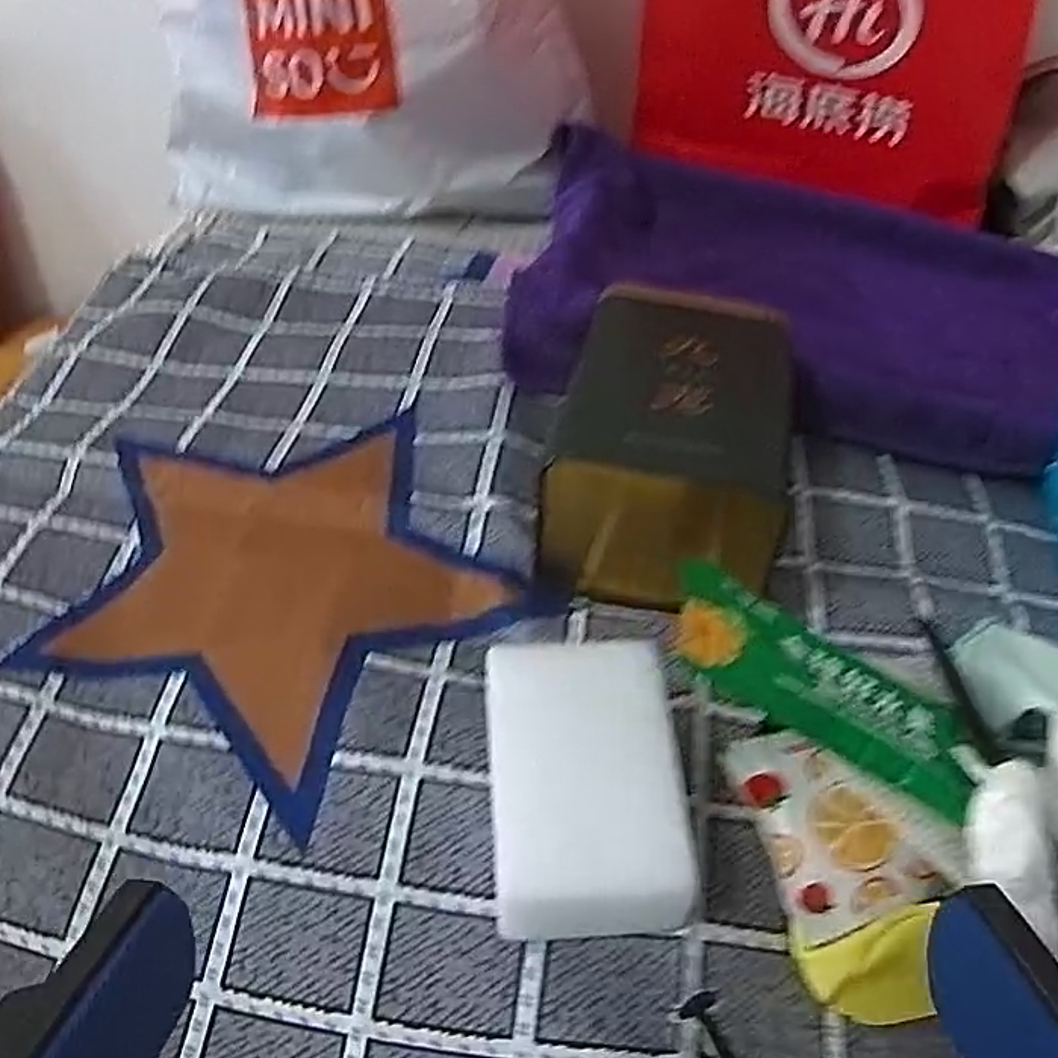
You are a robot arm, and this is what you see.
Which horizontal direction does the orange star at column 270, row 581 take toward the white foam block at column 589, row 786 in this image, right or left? Right.
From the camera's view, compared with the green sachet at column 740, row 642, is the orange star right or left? Left.
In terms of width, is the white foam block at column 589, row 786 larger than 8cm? No.
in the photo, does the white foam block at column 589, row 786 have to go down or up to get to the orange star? Up.
